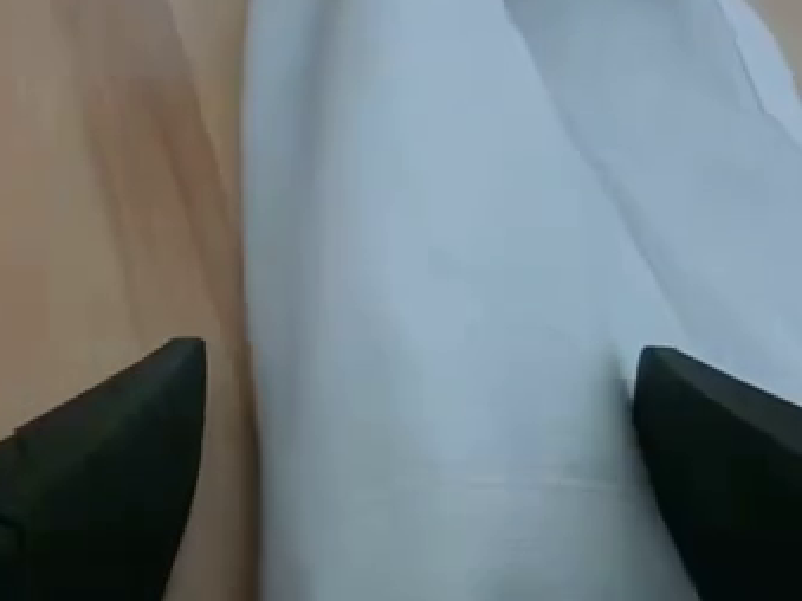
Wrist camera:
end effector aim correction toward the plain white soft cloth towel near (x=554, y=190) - right: 22 mm; up: 18 mm
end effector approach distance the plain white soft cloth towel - 27 mm
